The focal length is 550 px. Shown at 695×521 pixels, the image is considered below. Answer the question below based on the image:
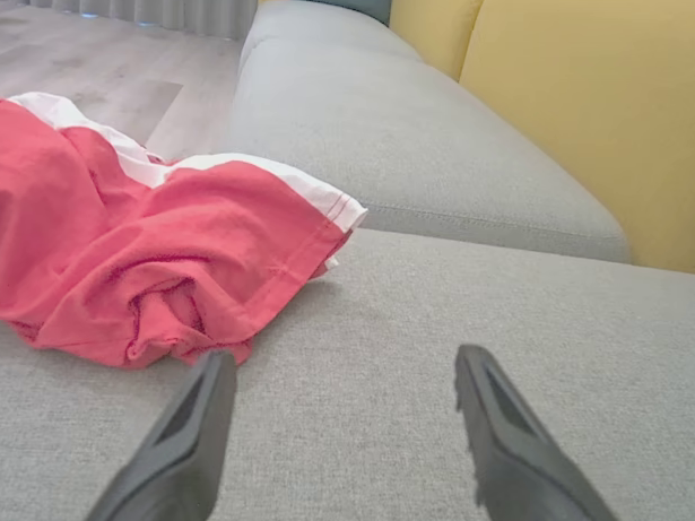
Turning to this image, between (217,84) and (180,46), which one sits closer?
(217,84)

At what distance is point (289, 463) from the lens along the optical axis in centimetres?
23.7

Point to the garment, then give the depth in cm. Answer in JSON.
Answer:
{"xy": [70, 225], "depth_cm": 29.7}

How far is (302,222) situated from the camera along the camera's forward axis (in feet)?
1.119

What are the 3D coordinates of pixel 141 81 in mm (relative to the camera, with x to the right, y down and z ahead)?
(-824, -713, 2271)

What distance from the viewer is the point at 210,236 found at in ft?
0.953

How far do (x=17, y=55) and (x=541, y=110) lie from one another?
216.3cm

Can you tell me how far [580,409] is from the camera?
0.990ft

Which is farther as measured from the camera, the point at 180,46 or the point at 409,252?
the point at 180,46

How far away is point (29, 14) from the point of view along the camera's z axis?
3194mm

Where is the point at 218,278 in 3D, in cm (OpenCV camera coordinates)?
(-6.6, 1.0, 28.5)

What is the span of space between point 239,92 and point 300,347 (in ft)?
2.880

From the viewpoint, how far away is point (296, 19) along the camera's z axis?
1952 mm

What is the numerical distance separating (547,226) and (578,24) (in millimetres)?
566

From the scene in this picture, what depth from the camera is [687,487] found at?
10.40 inches

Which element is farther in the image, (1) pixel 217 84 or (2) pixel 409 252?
(1) pixel 217 84

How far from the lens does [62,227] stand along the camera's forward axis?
0.964 ft

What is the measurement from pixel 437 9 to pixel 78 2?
2.570 metres
